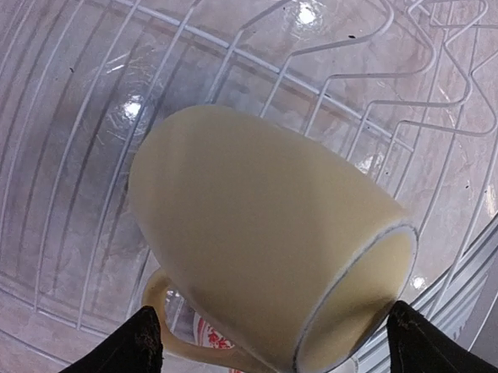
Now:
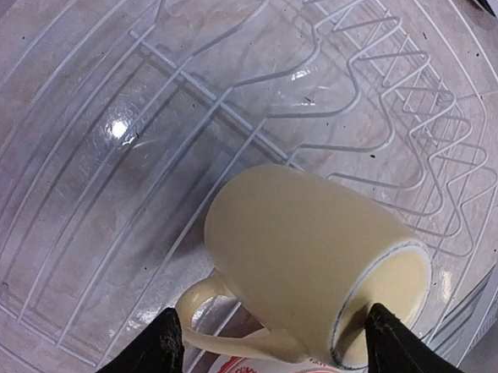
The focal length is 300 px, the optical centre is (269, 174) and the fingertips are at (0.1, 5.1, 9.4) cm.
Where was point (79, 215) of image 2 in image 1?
[33, 167]
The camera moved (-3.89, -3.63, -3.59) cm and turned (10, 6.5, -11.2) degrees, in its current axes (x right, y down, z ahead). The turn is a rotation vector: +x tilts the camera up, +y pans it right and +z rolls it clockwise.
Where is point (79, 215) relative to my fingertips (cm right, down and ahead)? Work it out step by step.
Match in image 1: (33, 167)
Lens distortion: too large to triangulate
Depth by eye ≈ 16.5 cm
Right of the camera ≈ -12.2 cm
Down from the camera ≈ 2.7 cm
From the fingertips = (right, down, depth) − fingertips = (-12.2, 2.7, 16.5) − (0.1, 5.1, 9.4) = (-12.3, -2.4, 7.1) cm
If I closed now, would that point be between the fingertips? no
